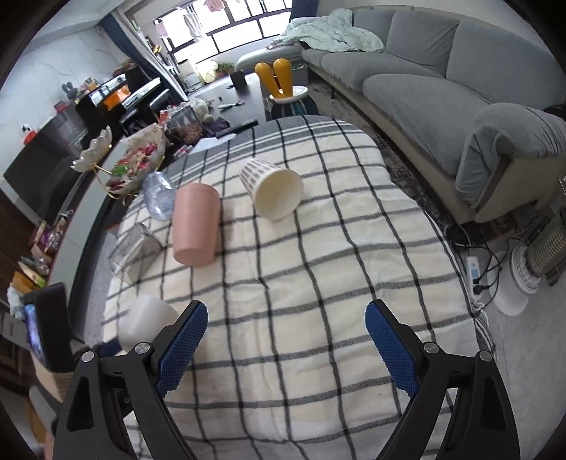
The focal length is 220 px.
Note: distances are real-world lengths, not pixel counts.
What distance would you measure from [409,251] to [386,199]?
0.275 feet

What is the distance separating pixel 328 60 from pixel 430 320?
1613 mm

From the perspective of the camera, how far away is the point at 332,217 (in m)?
0.287

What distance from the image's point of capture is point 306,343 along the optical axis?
0.699 ft

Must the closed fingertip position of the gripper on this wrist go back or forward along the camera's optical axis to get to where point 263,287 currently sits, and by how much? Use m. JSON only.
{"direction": "forward", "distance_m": 0.129}

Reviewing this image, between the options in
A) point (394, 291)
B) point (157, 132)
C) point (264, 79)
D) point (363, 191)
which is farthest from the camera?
point (264, 79)

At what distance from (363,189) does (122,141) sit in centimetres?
91.7

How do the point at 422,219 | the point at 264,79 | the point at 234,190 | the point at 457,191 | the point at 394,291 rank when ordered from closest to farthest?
the point at 394,291
the point at 422,219
the point at 234,190
the point at 457,191
the point at 264,79

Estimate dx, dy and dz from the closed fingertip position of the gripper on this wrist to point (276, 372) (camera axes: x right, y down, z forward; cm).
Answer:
(-1.1, 10.1, 7.3)

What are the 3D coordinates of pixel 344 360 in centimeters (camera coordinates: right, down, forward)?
(5.9, 11.9, 19.4)

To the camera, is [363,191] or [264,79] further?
[264,79]

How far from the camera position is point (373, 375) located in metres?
0.177

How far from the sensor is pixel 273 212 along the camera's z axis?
11.55 inches

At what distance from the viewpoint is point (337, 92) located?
4.991ft

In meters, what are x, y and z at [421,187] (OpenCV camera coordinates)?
(0.625, -0.261, 0.846)

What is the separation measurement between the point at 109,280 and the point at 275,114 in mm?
1572

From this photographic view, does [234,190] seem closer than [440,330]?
No

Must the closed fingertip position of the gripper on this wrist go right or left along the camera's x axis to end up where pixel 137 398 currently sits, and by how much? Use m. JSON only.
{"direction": "left", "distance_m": 0.047}

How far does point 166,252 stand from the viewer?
0.334 meters

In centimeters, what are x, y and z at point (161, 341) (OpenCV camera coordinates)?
(-5.2, 4.0, 7.3)

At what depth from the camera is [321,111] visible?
4.574 ft

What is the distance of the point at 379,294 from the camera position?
0.220 metres

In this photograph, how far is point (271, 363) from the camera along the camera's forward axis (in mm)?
210

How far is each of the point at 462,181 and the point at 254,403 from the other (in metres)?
0.655

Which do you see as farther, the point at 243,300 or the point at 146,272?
the point at 146,272

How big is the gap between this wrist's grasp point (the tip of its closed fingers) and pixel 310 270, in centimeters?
13.0

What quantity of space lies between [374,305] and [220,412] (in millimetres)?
219
